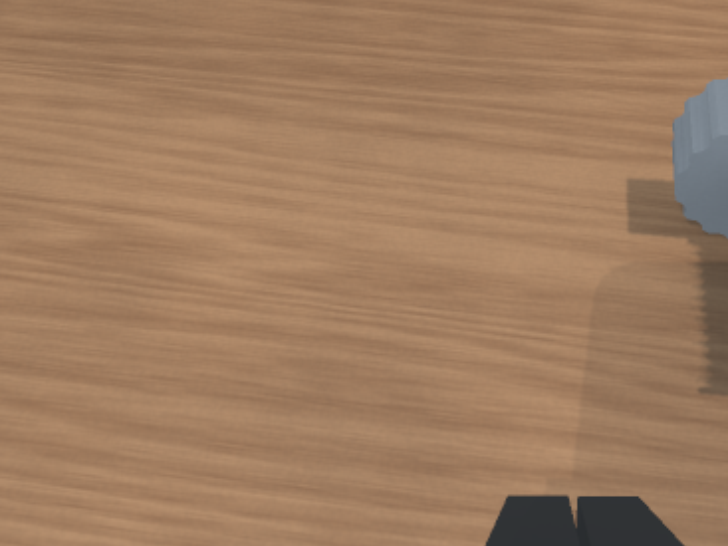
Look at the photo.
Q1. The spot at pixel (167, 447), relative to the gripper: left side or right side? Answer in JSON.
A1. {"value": "left"}

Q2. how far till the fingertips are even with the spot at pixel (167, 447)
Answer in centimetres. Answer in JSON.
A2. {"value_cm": 2.1}

